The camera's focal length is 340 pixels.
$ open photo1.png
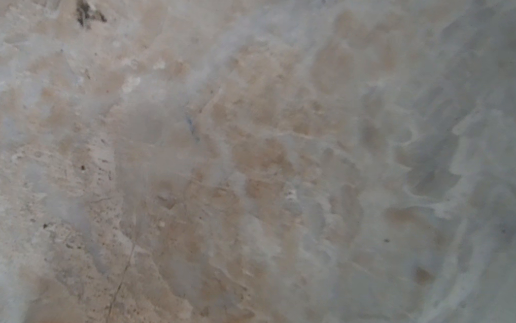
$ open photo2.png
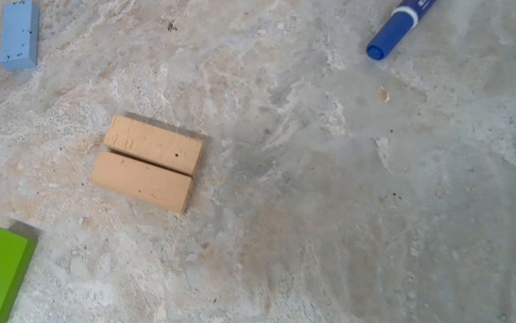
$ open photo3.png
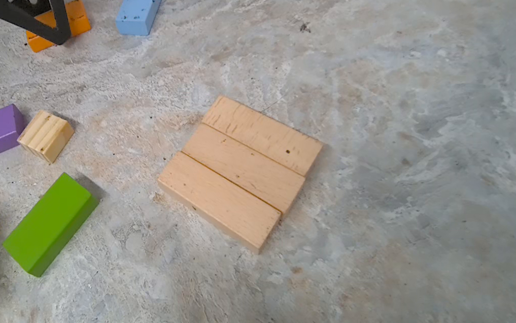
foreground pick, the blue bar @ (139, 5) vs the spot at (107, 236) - The spot at (107, 236)
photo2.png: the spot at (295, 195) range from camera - 26.5 centimetres
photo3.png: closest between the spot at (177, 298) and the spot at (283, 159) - The spot at (177, 298)
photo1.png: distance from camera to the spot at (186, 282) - 9.9 centimetres
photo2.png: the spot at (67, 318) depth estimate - 21.9 centimetres
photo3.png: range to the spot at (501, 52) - 28.9 centimetres
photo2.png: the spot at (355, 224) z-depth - 26.4 centimetres
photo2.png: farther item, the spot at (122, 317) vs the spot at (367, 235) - The spot at (367, 235)
